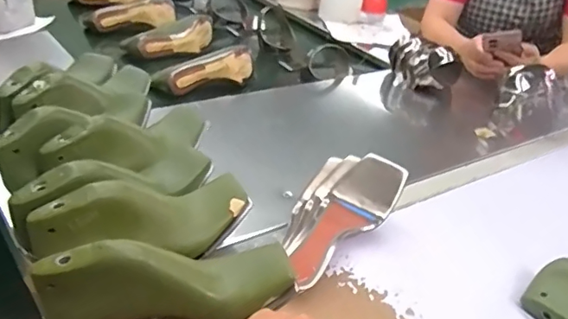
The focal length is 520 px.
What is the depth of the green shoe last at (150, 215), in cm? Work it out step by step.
Edge pixels: (26, 223), (243, 211)
Real span ≈ 23.9 cm
Span in pixels = sqrt((243 - 26)^2 + (223 - 211)^2) = 217 px
Depth = focal length * real span / span in pixels = 520 * 23.9 / 217 = 57.3 cm
